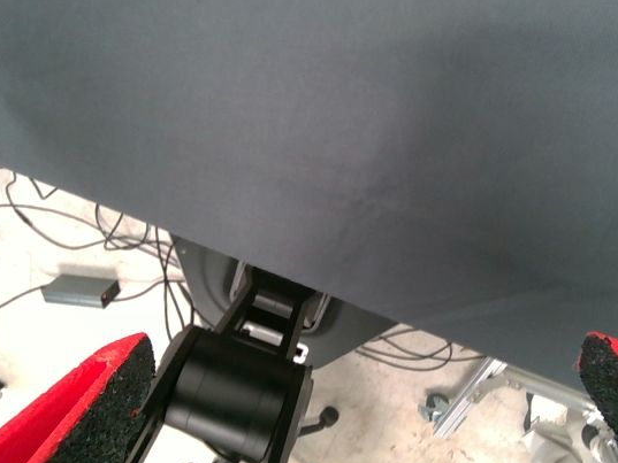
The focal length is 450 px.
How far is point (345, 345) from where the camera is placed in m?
0.994

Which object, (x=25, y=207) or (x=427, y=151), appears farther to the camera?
(x=25, y=207)

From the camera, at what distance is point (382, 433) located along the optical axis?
5.273 feet

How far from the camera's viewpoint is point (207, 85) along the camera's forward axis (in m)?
0.208

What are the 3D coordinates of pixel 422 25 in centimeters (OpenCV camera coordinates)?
(4.6, -8.4, 18.0)

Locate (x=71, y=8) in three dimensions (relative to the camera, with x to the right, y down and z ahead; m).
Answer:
(-0.106, -0.100, 0.204)

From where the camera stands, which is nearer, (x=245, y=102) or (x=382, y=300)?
(x=245, y=102)

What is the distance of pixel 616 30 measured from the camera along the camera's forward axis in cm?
16.7

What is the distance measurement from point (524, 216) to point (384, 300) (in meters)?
0.084

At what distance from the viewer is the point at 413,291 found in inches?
9.40

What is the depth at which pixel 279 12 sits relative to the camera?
7.42 inches

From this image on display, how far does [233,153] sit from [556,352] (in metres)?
0.207

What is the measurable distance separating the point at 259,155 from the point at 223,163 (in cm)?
1.9

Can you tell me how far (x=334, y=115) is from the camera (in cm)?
20.4

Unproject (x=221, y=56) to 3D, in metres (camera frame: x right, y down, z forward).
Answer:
(-0.039, -0.078, 0.201)

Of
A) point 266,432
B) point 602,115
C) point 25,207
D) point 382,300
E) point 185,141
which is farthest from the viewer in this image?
point 25,207

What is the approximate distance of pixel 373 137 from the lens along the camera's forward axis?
0.205m

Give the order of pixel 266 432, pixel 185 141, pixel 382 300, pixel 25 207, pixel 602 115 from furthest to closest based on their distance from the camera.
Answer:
pixel 25 207, pixel 266 432, pixel 382 300, pixel 185 141, pixel 602 115

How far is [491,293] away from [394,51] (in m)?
0.133

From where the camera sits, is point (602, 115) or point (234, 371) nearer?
point (602, 115)

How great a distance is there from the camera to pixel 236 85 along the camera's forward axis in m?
0.206

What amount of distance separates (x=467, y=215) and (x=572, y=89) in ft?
0.228
